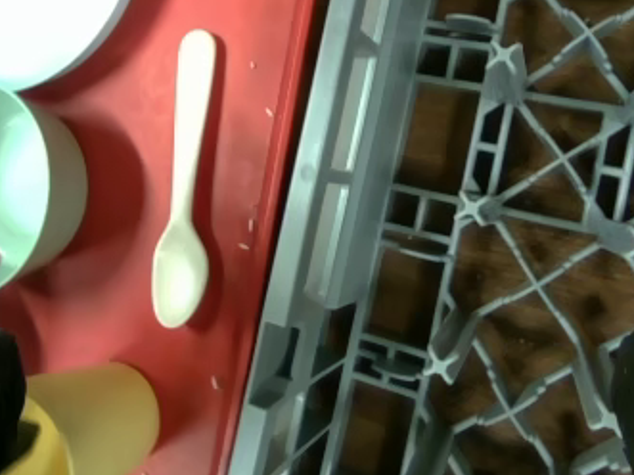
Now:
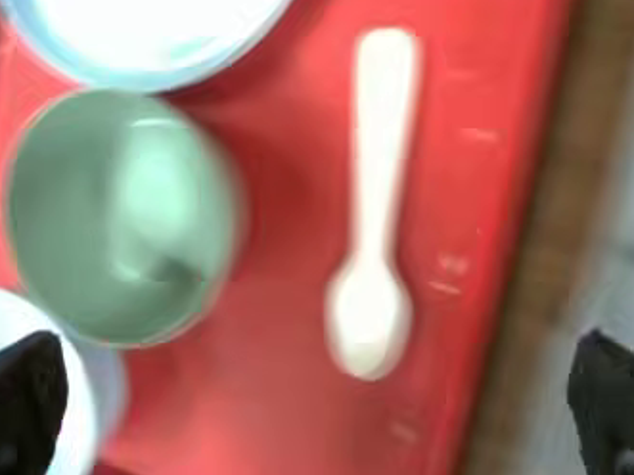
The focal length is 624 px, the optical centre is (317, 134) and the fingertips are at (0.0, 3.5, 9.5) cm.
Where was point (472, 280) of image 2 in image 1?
[258, 237]
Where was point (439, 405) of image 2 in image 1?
[237, 352]
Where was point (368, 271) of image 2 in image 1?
[178, 233]
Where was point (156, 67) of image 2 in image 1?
[26, 74]
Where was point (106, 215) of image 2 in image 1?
out of view
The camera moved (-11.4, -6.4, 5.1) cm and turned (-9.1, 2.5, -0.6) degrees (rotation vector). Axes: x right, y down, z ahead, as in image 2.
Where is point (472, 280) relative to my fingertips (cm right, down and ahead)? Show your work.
Same point in image 1: (258, 237)
Lens distortion: small
Corrected for the turn = (258, 237) rotated by (9.1, -2.5, 0.6) degrees = (231, 136)
Shift in x = 231 − 472 = -241 px
Pixels from centre = 231 − 317 = -86 px
Depth = (focal length × move right − pixels from centre × move ahead) / shift = (624 × (-11.4) − (-86) × 5.1) / (-241) = (-7113.6 − (-438.6)) / (-241) = -6675 / (-241) = 27.7 cm
Right of the camera = (x − centre x) × depth / focal length = (472 − 317) × 27.7 / 624 = 6.9 cm
Down from the camera = (y − centre y) × depth / focal length = (280 − 134) × 27.7 / 624 = 6.5 cm
From the fingertips = (right, down, depth) − fingertips = (6.9, 6.5, 27.7) − (0.0, 3.5, 9.5) = (6.9, 3.0, 18.2) cm
Between the fingers? no
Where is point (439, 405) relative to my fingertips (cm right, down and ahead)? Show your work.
Same point in image 1: (237, 352)
Lens distortion: small
Corrected for the turn = (237, 352) rotated by (9.1, -2.5, 0.6) degrees = (211, 246)
Shift in x = 211 − 439 = -228 px
Pixels from centre = 211 − 317 = -106 px
Depth = (focal length × move right − pixels from centre × move ahead) / shift = (624 × (-11.4) − (-106) × 5.1) / (-228) = (-7113.6 − (-540.6)) / (-228) = -6573 / (-228) = 28.8 cm
Right of the camera = (x − centre x) × depth / focal length = (439 − 317) × 28.8 / 624 = 5.6 cm
Down from the camera = (y − centre y) × depth / focal length = (405 − 134) × 28.8 / 624 = 12.5 cm
From the fingertips = (right, down, depth) − fingertips = (5.6, 12.5, 28.8) − (0.0, 3.5, 9.5) = (5.6, 9.0, 19.3) cm
Between the fingers? no
